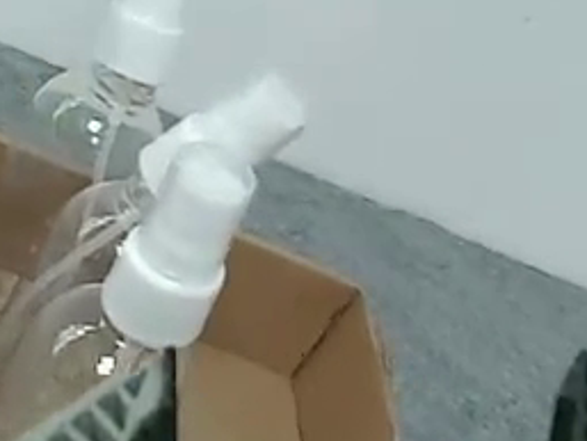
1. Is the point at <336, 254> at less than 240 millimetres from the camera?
no
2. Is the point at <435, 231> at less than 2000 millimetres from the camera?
yes
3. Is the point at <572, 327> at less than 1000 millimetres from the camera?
yes
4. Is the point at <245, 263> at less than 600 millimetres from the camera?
yes
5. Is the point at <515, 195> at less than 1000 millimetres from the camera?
yes
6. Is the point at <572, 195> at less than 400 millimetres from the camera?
no
